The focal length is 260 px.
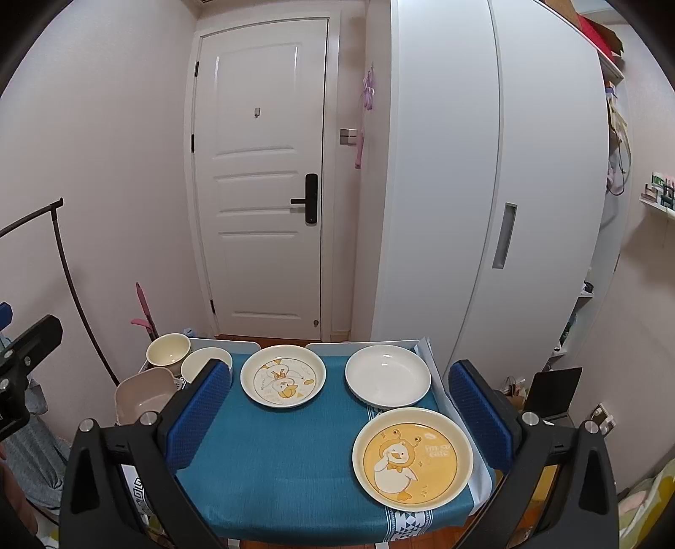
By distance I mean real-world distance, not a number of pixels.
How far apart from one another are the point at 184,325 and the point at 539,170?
1677 mm

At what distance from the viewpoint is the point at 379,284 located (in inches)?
27.11

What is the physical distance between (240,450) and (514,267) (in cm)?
82.4

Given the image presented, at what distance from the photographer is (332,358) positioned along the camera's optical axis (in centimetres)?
54.5

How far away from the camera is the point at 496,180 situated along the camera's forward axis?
52.9cm

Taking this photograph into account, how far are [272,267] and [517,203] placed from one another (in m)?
1.23

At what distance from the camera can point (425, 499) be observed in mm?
264

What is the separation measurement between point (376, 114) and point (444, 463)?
0.83 metres

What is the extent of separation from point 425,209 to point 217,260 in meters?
1.21

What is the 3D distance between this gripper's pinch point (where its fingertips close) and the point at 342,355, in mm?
436

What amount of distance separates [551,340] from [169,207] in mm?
1863

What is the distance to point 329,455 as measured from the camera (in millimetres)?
349

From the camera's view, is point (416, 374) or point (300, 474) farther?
point (416, 374)

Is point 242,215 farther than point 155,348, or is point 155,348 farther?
point 242,215

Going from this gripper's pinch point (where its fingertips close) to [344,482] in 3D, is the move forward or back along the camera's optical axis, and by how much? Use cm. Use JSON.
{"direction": "forward", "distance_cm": 17.6}

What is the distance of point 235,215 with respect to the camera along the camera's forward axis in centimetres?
127.2

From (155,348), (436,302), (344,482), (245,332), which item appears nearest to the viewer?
(344,482)

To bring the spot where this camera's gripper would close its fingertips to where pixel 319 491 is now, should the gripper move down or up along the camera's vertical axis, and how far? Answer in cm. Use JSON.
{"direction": "down", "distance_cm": 25.7}

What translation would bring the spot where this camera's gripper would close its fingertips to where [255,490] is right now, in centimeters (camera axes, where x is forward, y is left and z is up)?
(15.1, 12.1, -26.0)

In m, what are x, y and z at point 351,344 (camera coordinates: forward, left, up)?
(0.549, -0.031, -0.119)

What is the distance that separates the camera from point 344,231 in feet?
4.39

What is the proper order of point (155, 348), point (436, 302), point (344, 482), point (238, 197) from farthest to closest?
point (238, 197)
point (436, 302)
point (155, 348)
point (344, 482)

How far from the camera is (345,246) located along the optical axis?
138.3 centimetres

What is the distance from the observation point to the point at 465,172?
53.0 centimetres

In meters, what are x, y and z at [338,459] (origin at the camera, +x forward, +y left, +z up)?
(0.341, -0.002, -0.266)

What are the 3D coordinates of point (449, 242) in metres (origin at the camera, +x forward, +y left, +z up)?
(0.625, -0.294, 0.122)

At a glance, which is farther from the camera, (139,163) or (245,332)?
(245,332)
